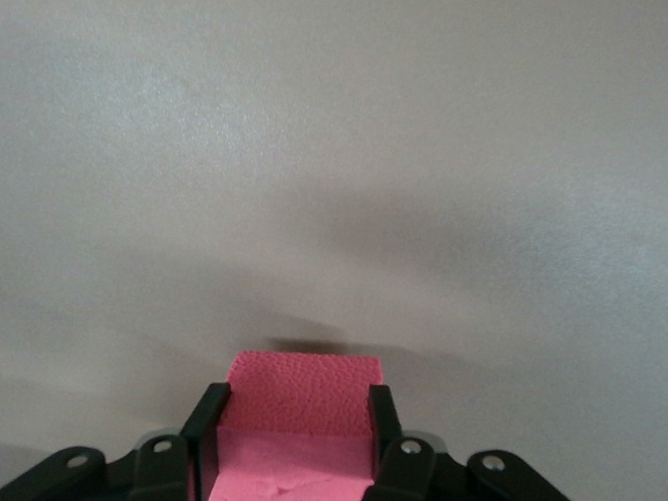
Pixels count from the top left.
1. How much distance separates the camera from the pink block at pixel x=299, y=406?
0.149 m
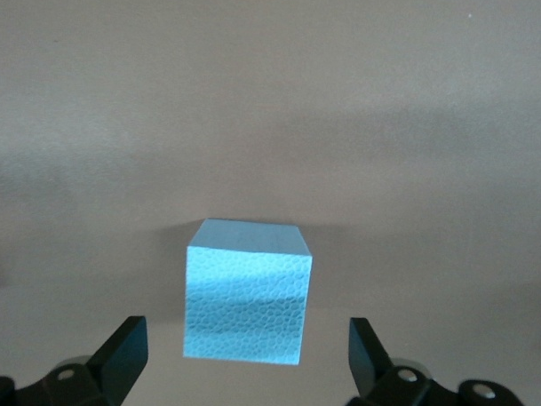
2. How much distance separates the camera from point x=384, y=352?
0.120 m
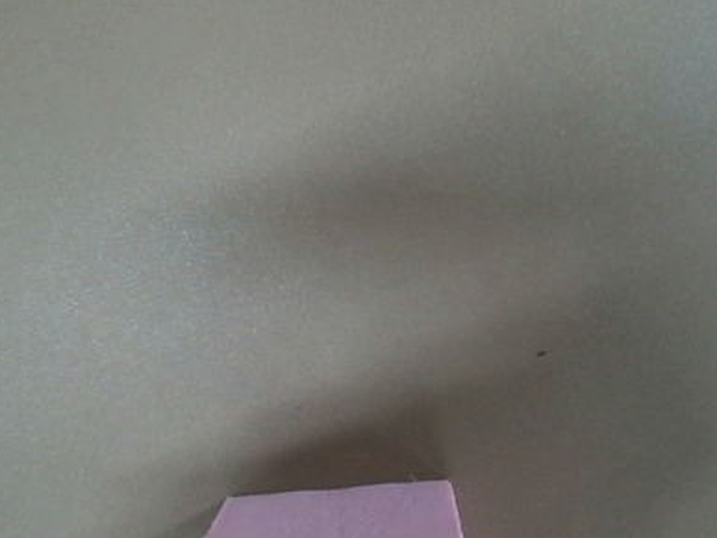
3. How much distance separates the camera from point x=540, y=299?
0.193 m
